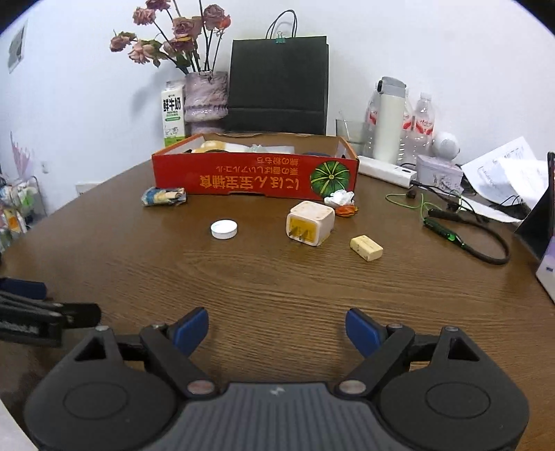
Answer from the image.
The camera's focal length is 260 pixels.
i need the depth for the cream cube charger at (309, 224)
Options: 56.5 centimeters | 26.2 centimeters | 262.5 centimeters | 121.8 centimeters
26.2 centimeters
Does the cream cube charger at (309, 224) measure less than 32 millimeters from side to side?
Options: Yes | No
No
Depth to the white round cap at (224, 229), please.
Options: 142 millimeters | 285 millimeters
285 millimeters
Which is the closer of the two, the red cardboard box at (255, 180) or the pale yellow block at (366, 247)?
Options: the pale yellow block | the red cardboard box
the pale yellow block
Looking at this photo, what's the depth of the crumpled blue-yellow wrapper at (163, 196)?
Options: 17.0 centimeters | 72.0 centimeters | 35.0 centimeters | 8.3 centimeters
35.0 centimeters
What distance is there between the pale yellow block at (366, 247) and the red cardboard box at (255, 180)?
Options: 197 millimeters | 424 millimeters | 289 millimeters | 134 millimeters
197 millimeters
